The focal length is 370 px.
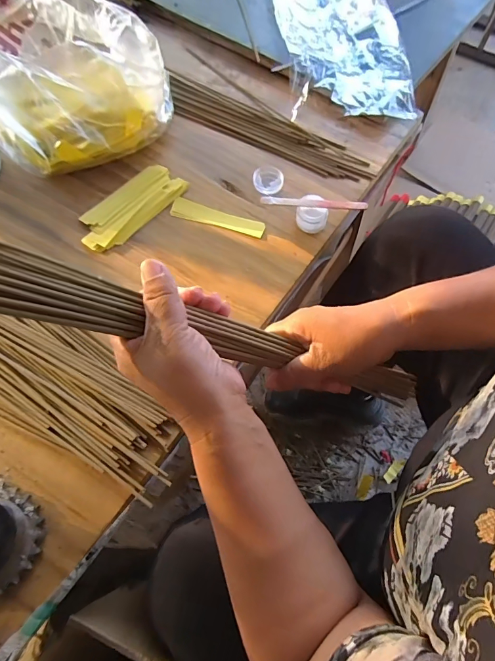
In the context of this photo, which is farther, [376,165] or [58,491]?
[376,165]

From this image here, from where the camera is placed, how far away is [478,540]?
15.8 cm

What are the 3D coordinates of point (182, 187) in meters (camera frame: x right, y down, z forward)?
(-0.072, -0.162, 0.500)

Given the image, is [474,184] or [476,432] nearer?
[476,432]

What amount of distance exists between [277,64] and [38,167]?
1.125 feet

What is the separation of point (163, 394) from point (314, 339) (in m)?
0.116

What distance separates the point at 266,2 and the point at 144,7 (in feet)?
0.597

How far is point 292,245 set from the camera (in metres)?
0.454

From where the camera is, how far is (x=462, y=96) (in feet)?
3.961

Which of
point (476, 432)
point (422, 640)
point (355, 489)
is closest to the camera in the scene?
point (422, 640)

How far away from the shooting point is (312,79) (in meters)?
0.550

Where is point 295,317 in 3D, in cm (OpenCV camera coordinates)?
(3.9, -0.4, 29.1)

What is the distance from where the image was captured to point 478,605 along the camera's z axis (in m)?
0.134

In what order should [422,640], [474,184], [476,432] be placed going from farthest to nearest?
[474,184] > [476,432] > [422,640]

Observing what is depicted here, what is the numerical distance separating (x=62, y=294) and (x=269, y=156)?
1.206 feet

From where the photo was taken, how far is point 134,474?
33.0cm

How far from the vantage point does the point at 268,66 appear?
1.945ft

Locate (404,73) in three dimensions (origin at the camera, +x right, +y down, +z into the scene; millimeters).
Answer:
(220, -337, 552)

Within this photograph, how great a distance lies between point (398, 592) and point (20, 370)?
37.8 cm

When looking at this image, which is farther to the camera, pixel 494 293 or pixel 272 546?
pixel 494 293

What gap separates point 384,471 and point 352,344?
22.11 inches

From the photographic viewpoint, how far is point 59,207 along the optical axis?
0.495 metres

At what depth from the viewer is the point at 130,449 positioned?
0.339 m
